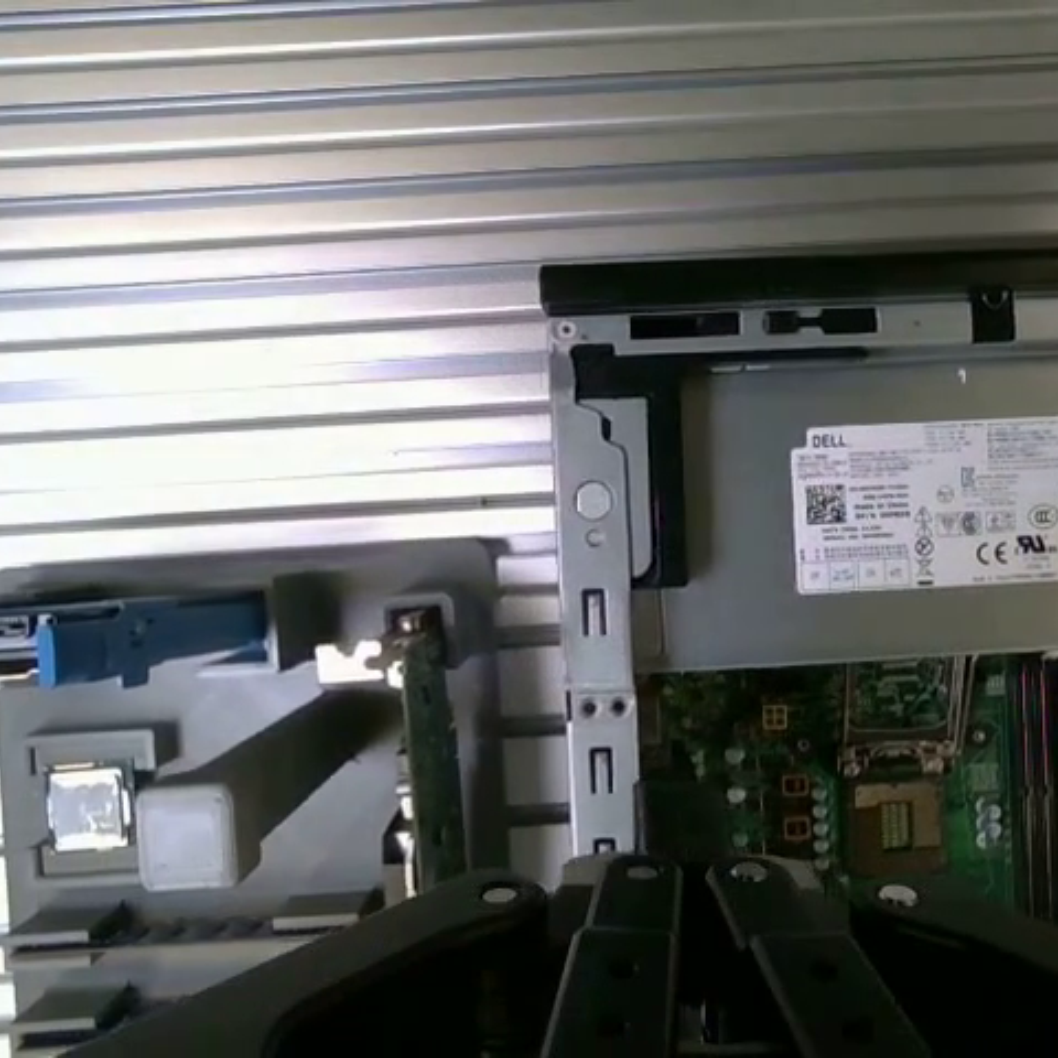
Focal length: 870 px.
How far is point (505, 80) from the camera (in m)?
0.37
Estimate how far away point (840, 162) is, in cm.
37.3
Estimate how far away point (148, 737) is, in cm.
36.2
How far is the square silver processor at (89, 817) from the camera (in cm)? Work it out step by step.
True span ≈ 3.6 cm
Edge pixels: (89, 765), (89, 851)
Span in pixels = 851 - 765 = 86 px
Distance from the camera = focal length × true span / span in pixels = 870 × 3.6 / 86 = 36.4 cm
